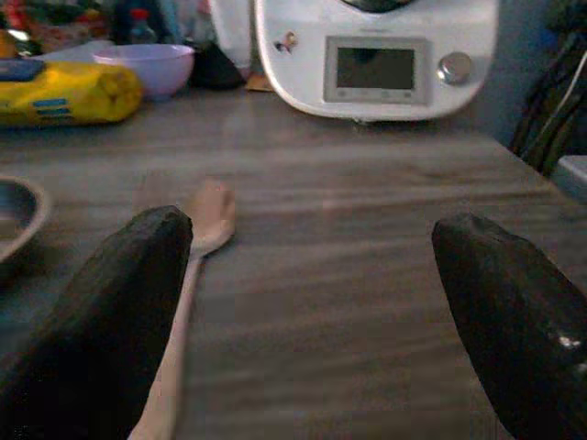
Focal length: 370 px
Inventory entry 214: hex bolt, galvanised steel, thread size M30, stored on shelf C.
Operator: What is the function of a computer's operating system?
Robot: An operating system manages the computer's hardware and provides services to the programs that run on it.
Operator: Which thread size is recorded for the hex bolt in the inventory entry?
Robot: The recorded thread size is M30.
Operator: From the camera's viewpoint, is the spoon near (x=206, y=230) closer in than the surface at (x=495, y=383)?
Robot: no
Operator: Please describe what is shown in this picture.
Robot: Two dark gripper fingers extend over a wood-grained surface on which a spoon lies, with a yellow packet, a light purple bowl and a white appliance with a dark display behind it.
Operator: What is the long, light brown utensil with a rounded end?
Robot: A spoon
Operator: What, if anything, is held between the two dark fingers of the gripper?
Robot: Nothing; the gripper is empty.
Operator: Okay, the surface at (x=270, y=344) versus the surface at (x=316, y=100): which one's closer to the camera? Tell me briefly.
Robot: The surface at (x=270, y=344) is closer to the camera.
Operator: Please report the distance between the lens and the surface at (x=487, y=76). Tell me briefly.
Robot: 16.5 in, roughly.
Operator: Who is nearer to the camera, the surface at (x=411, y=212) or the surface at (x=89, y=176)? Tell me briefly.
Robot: The surface at (x=411, y=212), by the look of it.
